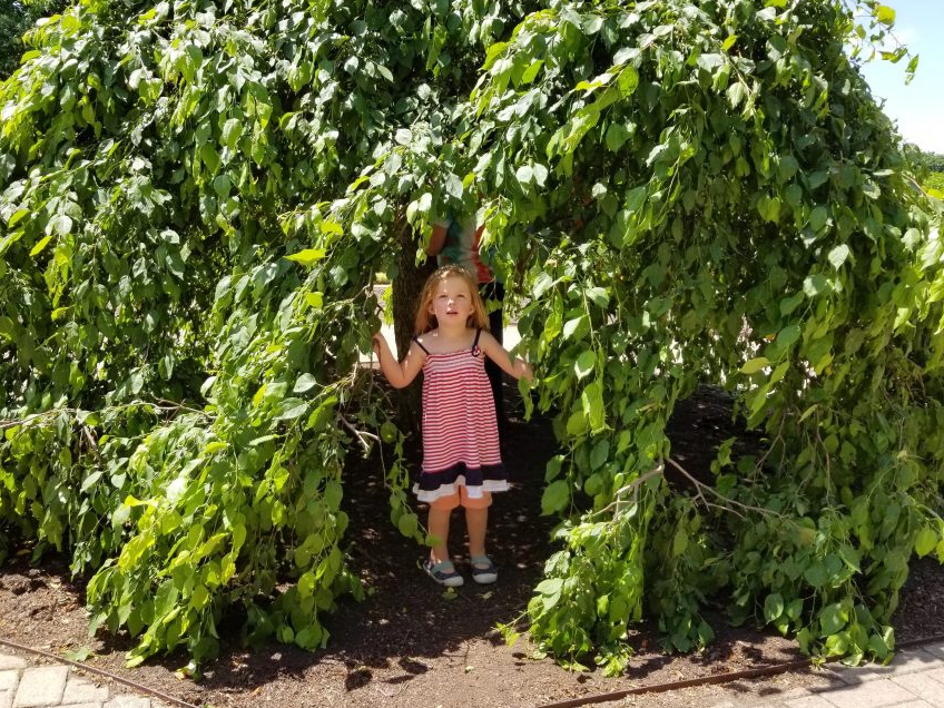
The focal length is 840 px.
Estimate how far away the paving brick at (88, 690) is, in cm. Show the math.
Edges: (63, 694), (108, 694)
Physical span: about 15.5 cm
Span in the image = 108 - 63 = 45 px
Distance from the camera = focal length * physical span / span in the image = 840 * 15.5 / 45 = 289.3 cm
